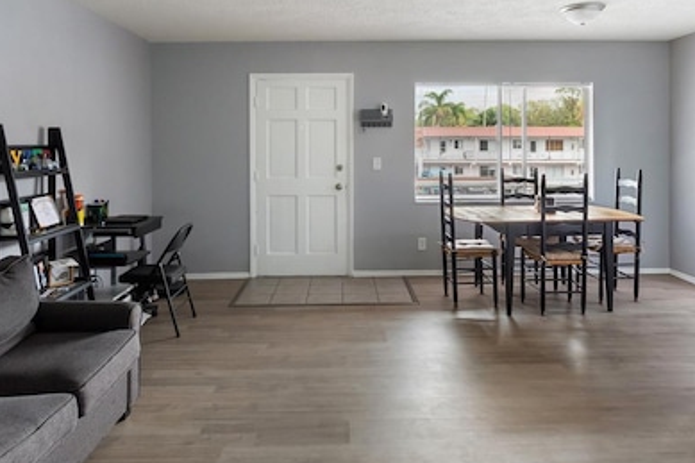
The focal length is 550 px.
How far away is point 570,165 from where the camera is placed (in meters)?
5.75

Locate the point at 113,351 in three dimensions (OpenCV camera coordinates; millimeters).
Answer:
(-1057, 534, 2534)

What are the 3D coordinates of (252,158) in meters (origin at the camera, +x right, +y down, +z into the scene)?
(-0.98, -0.77, 5.63)

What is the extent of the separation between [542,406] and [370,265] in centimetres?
305

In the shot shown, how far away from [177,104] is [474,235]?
3302 mm

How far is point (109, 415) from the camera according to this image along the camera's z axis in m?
2.55

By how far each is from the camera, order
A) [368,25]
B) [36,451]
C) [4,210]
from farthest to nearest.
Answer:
[368,25] > [4,210] > [36,451]

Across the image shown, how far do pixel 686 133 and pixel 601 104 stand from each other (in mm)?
839

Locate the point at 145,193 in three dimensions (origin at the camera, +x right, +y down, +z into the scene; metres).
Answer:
(-2.01, -0.39, 5.48)

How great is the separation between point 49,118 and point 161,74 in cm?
206

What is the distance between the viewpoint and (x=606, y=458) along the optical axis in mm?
2373

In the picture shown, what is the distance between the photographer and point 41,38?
3535 mm

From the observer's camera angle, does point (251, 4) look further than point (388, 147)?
No

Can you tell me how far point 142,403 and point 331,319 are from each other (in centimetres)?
171

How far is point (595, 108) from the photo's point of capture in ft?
18.2

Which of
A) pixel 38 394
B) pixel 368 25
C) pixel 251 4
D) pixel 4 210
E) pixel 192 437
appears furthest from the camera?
pixel 368 25

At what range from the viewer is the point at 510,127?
5.71 metres

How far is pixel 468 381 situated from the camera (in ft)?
10.4

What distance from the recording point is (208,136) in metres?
5.60

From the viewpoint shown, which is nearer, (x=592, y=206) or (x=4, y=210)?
(x=4, y=210)

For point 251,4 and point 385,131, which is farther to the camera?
point 385,131

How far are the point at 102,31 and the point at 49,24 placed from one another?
2.80ft

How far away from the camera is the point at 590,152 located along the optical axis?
5.65m
